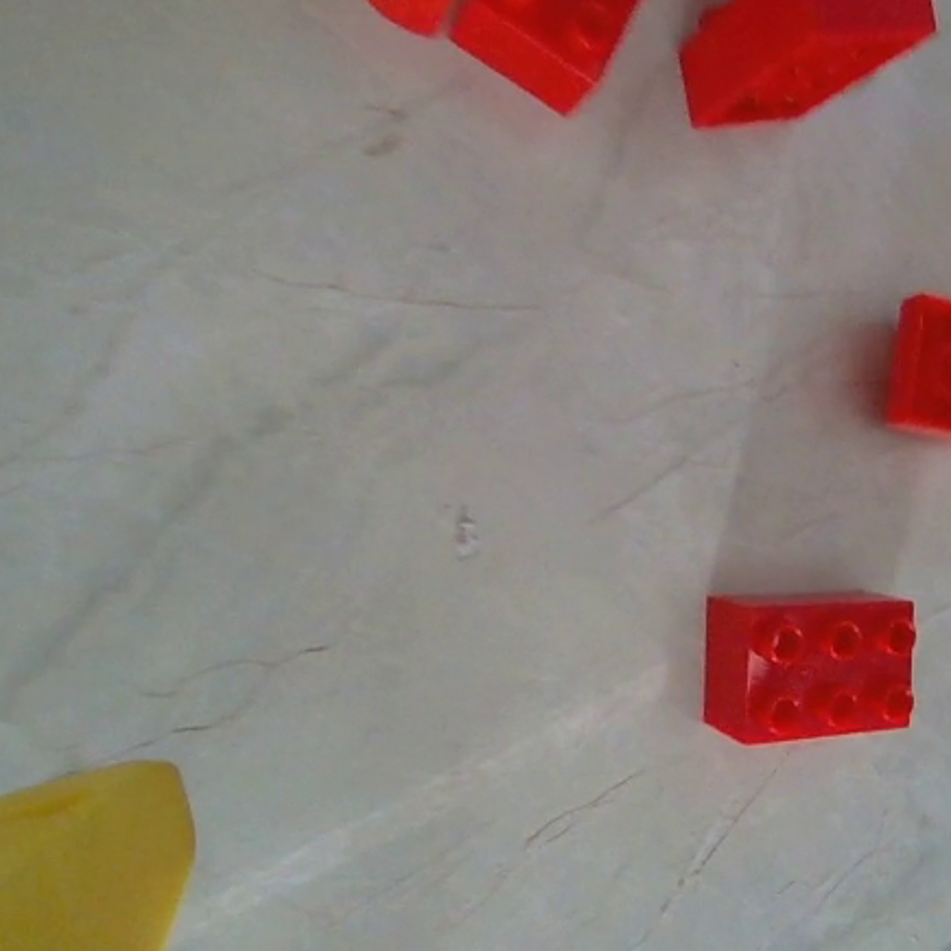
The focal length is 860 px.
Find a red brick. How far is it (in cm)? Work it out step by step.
Position in the image: (809, 665)
Opposite edges: (704, 671), (911, 668)
Size in pixels = √((911 - 704)² + (671 - 668)²) = 207 px
Real size ≈ 5.0 cm
Depth = focal length · real size / size in pixels = 860 · 5.0 / 207 = 20.8 cm
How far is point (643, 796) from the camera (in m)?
0.207
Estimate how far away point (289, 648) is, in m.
0.178
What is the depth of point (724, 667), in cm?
20.3
